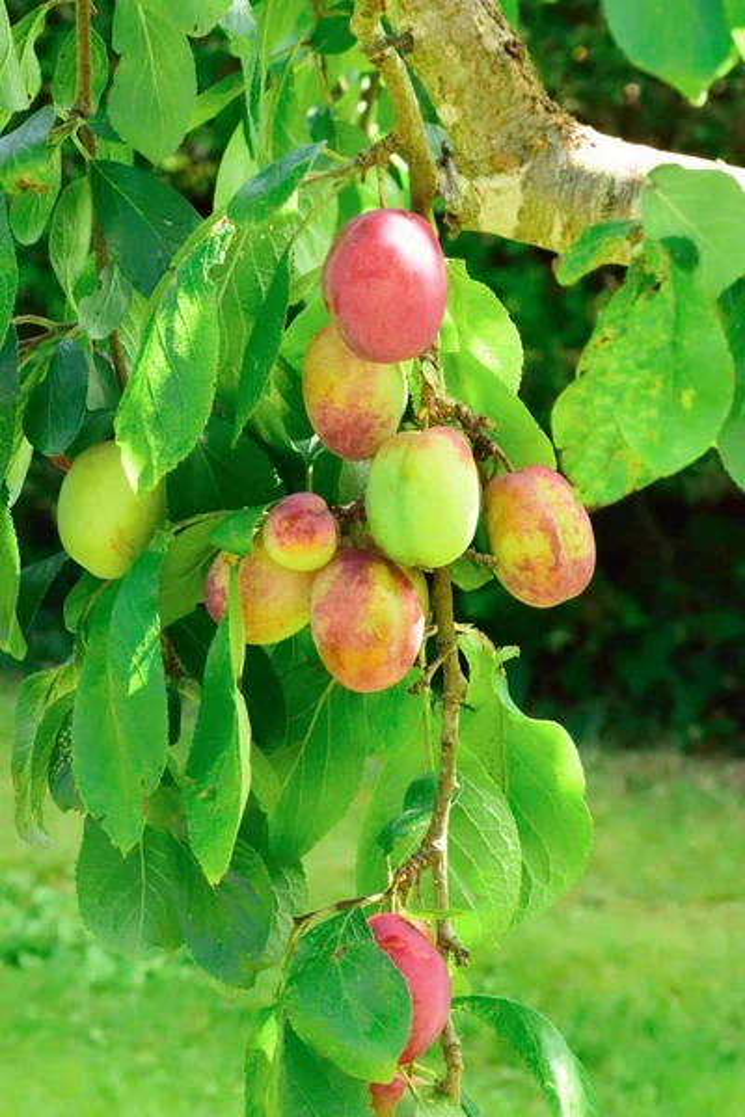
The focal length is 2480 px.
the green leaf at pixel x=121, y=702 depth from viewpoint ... 820 mm.
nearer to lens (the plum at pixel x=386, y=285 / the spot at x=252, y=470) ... The plum at pixel x=386, y=285.
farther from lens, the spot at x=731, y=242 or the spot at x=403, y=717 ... The spot at x=403, y=717.
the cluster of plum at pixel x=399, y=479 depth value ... 793 mm.
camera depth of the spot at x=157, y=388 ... 794 mm.
